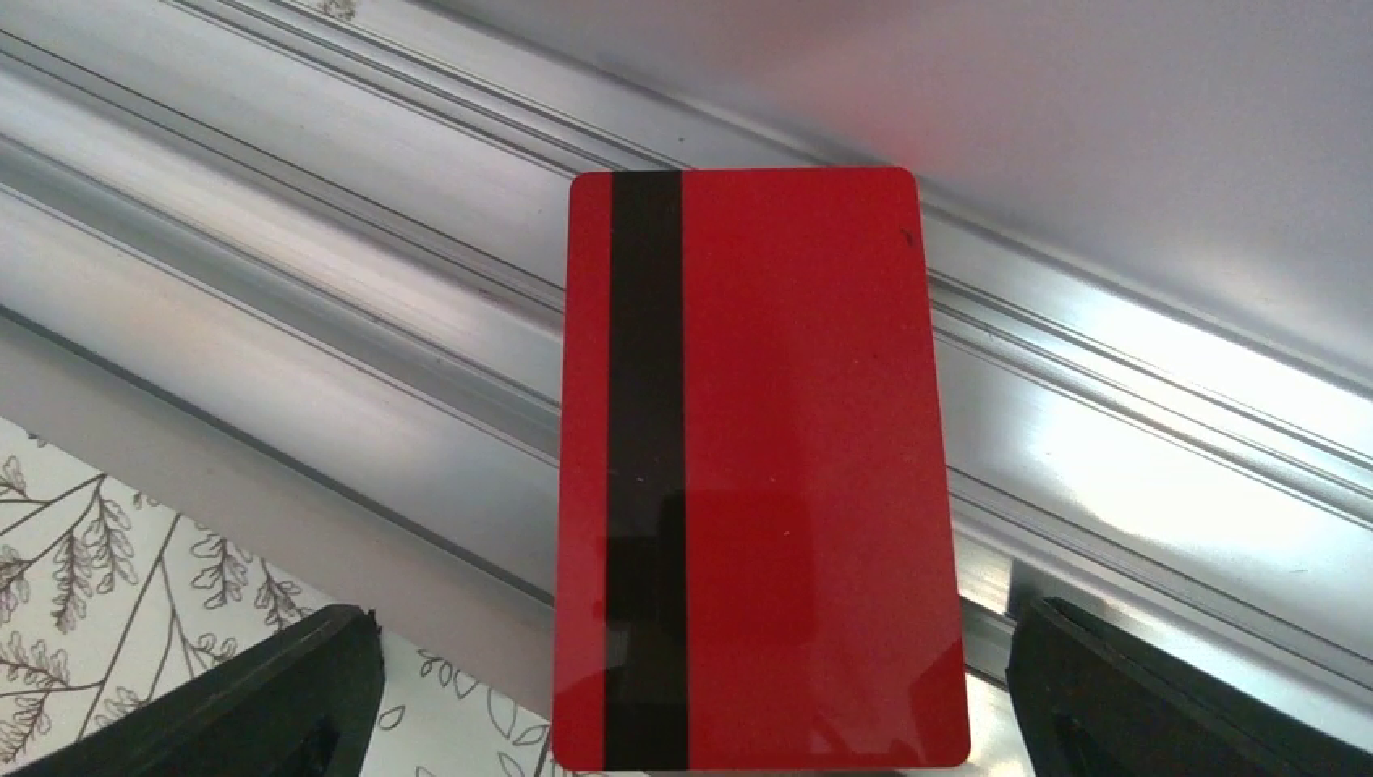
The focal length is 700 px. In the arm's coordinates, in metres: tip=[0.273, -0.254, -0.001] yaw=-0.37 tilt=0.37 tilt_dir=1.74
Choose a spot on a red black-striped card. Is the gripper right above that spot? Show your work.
Red black-striped card: at (760, 638)
Spot straight below the gripper: (703, 641)
Offset right in the image ≈ 0.008 m
Offset up in the image ≈ 0.003 m
Image right, in the arm's axes = (cos(yaw), sin(yaw)) = (cos(-0.37), sin(-0.37)) = (0.932, -0.362)
Image up, in the arm's axes = (-sin(yaw), cos(yaw)) = (0.362, 0.932)
Move = offset right * image right + offset up * image up = 0.008 * (0.932, -0.362) + 0.003 * (0.362, 0.932) = (0.009, 0.000) m
New position = tip + move = (0.273, -0.254) + (0.009, 0.000) = (0.282, -0.254) m
Distance to move = sqrt(0.009^2 + 0.000^2) = 0.009 m
Lined up (within 0.02 m)? 0.009 < 0.02, so yes
